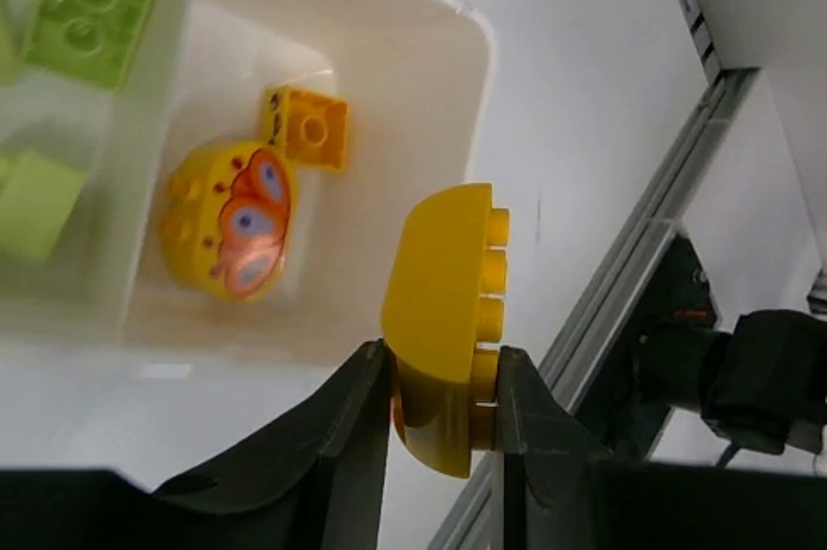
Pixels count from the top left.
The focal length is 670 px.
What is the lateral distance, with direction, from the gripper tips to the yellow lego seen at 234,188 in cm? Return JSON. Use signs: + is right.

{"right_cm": -8.0}

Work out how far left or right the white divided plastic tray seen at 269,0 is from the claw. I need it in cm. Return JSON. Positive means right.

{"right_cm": -7.1}

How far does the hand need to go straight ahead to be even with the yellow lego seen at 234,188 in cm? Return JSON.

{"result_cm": 11.0}

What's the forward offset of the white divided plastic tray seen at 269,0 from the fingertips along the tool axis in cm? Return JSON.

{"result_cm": 17.6}

